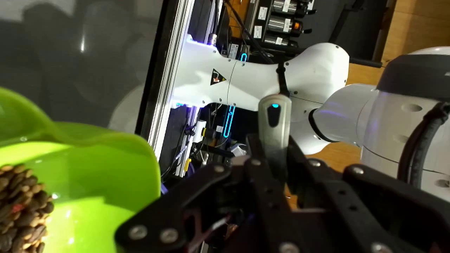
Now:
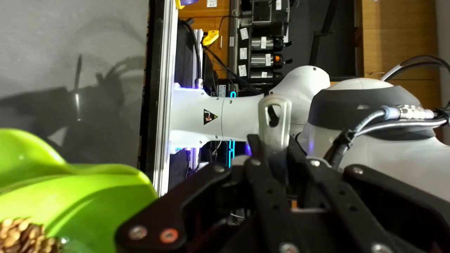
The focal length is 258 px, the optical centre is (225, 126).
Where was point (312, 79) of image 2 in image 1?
[332, 58]
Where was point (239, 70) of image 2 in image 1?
[254, 31]
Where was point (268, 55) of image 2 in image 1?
[287, 20]
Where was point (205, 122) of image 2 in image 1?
[212, 83]
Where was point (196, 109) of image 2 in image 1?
[205, 67]
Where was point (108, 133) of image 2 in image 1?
[112, 81]
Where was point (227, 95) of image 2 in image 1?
[237, 55]
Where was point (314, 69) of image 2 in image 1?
[336, 47]
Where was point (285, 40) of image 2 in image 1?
[309, 7]
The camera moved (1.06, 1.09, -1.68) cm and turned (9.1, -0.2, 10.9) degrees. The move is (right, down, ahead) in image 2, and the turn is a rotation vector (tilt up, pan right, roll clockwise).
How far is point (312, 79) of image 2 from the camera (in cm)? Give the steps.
Match in image 1: (332, 58)
Lens distortion: small
Without the rotation = (332, 58) rotated by (-9.1, 0.2, -10.9) degrees = (319, 82)
Parallax in x = 319 − 312 = 7 px, too small to triangulate
Depth ≈ 61.5 cm
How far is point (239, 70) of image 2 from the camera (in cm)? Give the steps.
Match in image 1: (254, 31)
Lens distortion: small
Without the rotation = (254, 31) rotated by (-9.1, 0.2, -10.9) degrees = (240, 71)
Parallax in x = 240 − 239 = 1 px, too small to triangulate
Depth ≈ 252.9 cm
